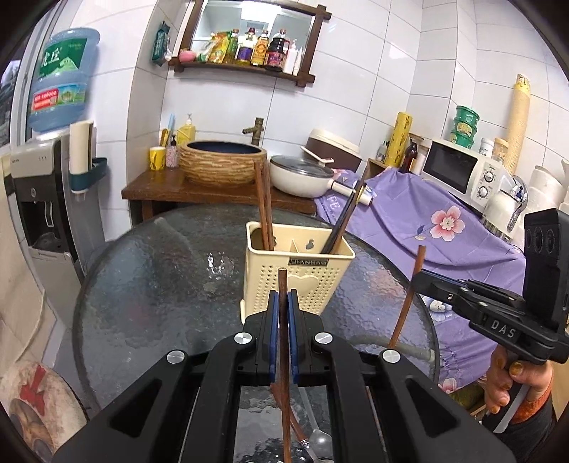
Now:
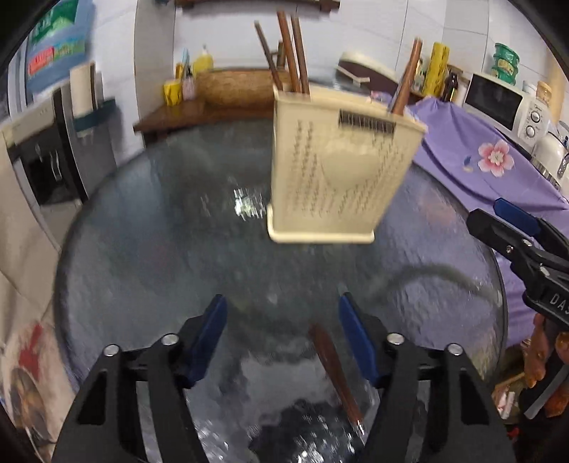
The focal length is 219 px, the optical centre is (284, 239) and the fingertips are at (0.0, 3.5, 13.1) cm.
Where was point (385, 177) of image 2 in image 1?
[324, 286]
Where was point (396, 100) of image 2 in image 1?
[340, 226]
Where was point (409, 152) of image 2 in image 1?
[341, 270]
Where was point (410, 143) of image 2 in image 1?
[341, 266]
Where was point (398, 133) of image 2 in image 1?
[331, 263]
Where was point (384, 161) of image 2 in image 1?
[322, 279]
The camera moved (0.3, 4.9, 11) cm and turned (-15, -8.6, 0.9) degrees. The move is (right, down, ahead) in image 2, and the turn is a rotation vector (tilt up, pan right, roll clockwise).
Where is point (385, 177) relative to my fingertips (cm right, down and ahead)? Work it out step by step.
In image 1: (324, 286)
Lens distortion: too large to triangulate
Depth by eye ≈ 19.2 cm
Right of the camera ≈ 10.0 cm
Down from the camera ≈ -6.1 cm
Offset = (right, down, depth) − fingertips = (10.0, -6.1, 19.2) − (0.0, 3.5, 13.1) = (10.0, -9.6, 6.1) cm
Between the fingers? no
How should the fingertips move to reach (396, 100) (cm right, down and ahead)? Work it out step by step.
In image 1: (340, 226)
Lens distortion: too large to triangulate
Depth by eye ≈ 17.8 cm
Right of the camera ≈ 12.2 cm
Down from the camera ≈ -15.1 cm
Offset = (right, down, depth) − fingertips = (12.2, -15.1, 17.8) − (0.0, 3.5, 13.1) = (12.2, -18.6, 4.7) cm
Between the fingers? no
